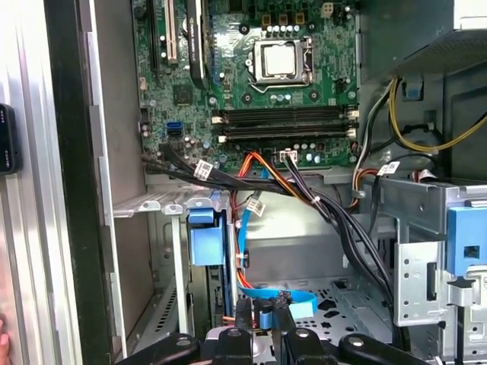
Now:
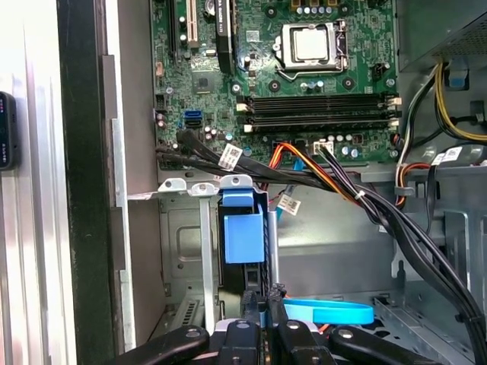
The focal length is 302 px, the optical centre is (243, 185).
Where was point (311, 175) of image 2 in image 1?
[275, 182]
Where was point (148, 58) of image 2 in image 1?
[132, 74]
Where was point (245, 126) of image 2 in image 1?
[219, 137]
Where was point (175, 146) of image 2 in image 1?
[158, 154]
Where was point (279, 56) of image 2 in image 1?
[251, 71]
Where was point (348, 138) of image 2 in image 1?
[311, 146]
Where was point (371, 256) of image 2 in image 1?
[332, 247]
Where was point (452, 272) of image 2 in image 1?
[382, 269]
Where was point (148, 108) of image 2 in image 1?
[133, 120]
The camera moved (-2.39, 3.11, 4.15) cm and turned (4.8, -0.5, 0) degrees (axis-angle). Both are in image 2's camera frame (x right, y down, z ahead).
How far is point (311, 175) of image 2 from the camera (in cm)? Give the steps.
In image 1: (275, 182)
Lens distortion: small
With the camera's turn undone = (275, 182) rotated by (-4.8, 0.5, 0) degrees = (278, 207)
Disparity in x = 278 - 311 = -33 px
Pixels from centre = 278 - 243 = 35 px
Depth = (focal length * move right - pixels from centre * move ahead) / disparity = (302 * (-2.39) - 35 * 4.15) / (-33) = (-721.78 - 145.25) / (-33) = -867.03 / (-33) = 26.3 cm
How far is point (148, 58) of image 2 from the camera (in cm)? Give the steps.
In image 1: (132, 74)
Lens distortion: small
With the camera's turn undone = (132, 74) rotated by (-4.8, 0.5, 0) degrees = (138, 102)
Disparity in y = 102 - 58 = 44 px
Pixels from centre = 102 - 185 = -83 px
Depth = (focal length * move down - pixels from centre * move ahead) / disparity = (302 * 3.11 - (-83) * 4.15) / 44 = (939.22 - (-344.45)) / 44 = 1283.67 / 44 = 29.2 cm
